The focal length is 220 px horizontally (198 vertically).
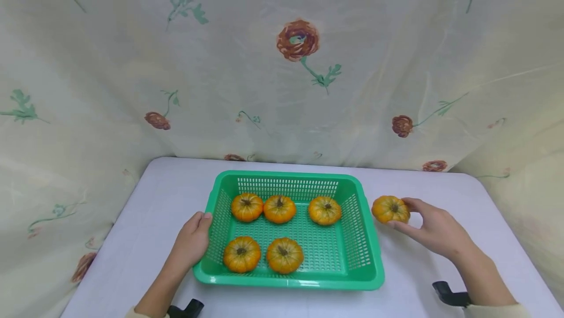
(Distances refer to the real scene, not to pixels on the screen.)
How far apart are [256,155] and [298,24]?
42.7 centimetres

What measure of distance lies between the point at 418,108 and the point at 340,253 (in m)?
0.40

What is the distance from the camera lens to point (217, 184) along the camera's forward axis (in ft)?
1.71

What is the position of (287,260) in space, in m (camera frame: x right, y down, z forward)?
(0.026, 0.232, 0.462)

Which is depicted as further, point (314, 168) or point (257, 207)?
point (314, 168)

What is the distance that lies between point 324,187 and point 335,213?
90mm

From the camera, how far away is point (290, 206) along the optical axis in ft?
1.78

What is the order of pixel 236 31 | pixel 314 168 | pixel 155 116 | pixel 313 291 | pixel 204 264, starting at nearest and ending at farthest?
1. pixel 236 31
2. pixel 204 264
3. pixel 313 291
4. pixel 155 116
5. pixel 314 168

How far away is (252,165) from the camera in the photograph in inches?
27.33

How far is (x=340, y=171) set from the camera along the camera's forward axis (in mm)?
648

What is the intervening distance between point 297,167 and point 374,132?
0.23 metres

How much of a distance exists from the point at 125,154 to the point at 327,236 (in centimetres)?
56.4

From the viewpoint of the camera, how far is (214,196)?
1.653 ft

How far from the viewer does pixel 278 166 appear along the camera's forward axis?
675 mm

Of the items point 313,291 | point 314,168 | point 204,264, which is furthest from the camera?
point 314,168

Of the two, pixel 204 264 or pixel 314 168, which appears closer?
pixel 204 264

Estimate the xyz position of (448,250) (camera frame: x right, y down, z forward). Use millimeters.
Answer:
(297, 175, 383)

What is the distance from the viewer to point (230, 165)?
689mm

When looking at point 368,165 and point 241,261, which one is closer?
point 241,261

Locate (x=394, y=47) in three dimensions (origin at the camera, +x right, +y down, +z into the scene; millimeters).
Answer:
(212, -217, 396)

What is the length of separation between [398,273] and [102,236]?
2.237 ft

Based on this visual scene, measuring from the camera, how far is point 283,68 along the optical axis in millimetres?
426

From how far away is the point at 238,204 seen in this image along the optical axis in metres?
0.55
